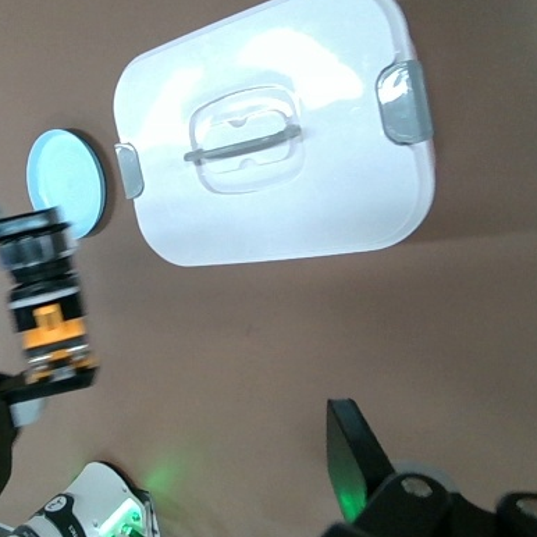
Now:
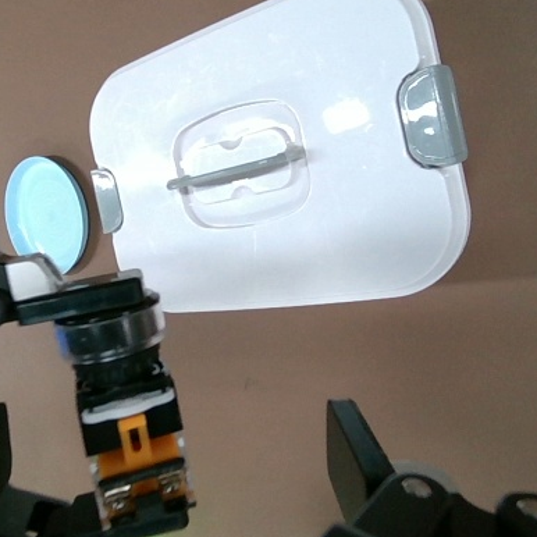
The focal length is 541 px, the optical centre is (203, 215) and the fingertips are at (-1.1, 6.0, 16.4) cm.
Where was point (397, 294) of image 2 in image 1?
[372, 248]
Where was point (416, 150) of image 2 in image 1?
[391, 130]
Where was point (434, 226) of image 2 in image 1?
[404, 192]
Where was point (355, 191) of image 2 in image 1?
[341, 163]
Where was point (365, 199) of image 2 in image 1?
[349, 170]
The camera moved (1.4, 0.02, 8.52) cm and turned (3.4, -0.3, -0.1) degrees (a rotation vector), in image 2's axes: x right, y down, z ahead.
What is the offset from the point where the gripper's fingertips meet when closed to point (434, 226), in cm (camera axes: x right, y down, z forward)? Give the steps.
In image 1: (404, 192)
Lens distortion: small
Corrected for the turn = (404, 192) rotated by (-3.4, 0.3, 0.1) degrees = (407, 224)
Parallax in x = 407 − 434 = -27 px
Pixels from centre = 407 − 203 = 204 px
Depth = (focal length × move right − pixels from centre × move ahead) / parallax = (541 × 1.4 − 204 × 8.52) / (-27) = (757.4 − 1738.08) / (-27) = -980.68 / (-27) = 36.3 cm
Right of the camera ≈ 15.7 cm
Down from the camera ≈ 0.7 cm
From the fingertips = (right, down, depth) − fingertips = (15.7, 0.7, 36.3) − (-1.1, 6.0, 16.4) = (16.8, -5.3, 19.9) cm
Between the fingers? no
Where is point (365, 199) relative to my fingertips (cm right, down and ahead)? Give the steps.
In image 1: (349, 170)
Lens distortion: small
Corrected for the turn = (349, 170) rotated by (-3.4, 0.3, 0.1) degrees = (352, 202)
Parallax in x = 352 − 365 = -13 px
Pixels from centre = 352 − 203 = 149 px
Depth = (focal length × move right − pixels from centre × move ahead) / parallax = (541 × 1.4 − 149 × 8.52) / (-13) = (757.4 − 1269.48) / (-13) = -512.08 / (-13) = 39.4 cm
Right of the camera = (x − centre x) × depth / focal length = (365 − 203) × 39.4 / 541 = 11.8 cm
Down from the camera = (y − centre y) × depth / focal length = (199 − 215) × 39.4 / 541 = -1.2 cm
From the fingertips = (right, down, depth) − fingertips = (11.8, -1.2, 39.4) − (-1.1, 6.0, 16.4) = (12.9, -7.2, 23.0) cm
Between the fingers? no
